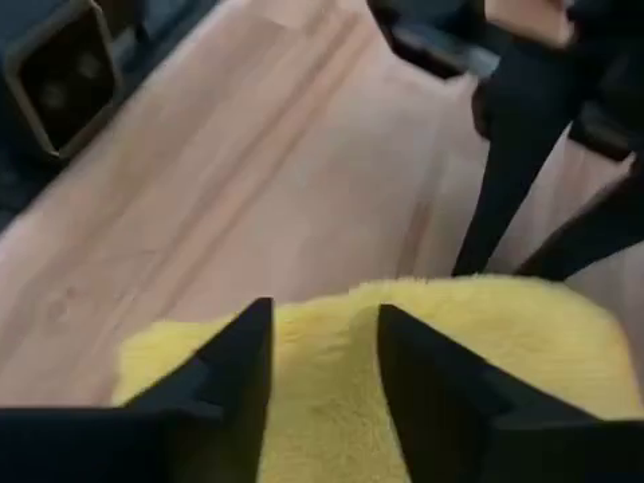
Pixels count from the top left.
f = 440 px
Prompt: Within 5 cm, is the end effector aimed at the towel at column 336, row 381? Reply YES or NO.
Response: YES

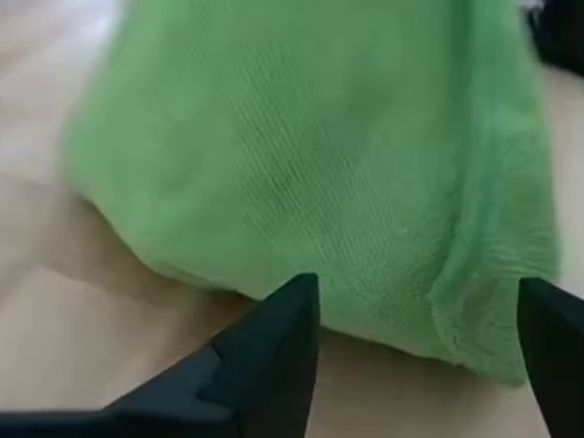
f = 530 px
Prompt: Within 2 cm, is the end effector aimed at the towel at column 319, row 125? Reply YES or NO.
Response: NO

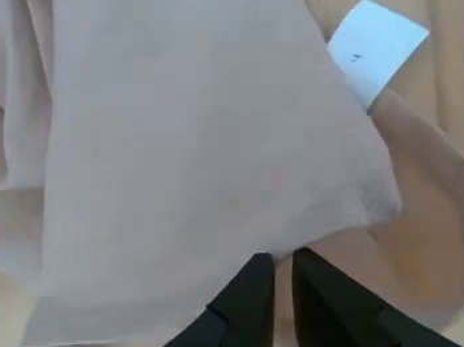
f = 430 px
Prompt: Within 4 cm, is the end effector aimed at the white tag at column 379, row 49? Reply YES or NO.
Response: NO

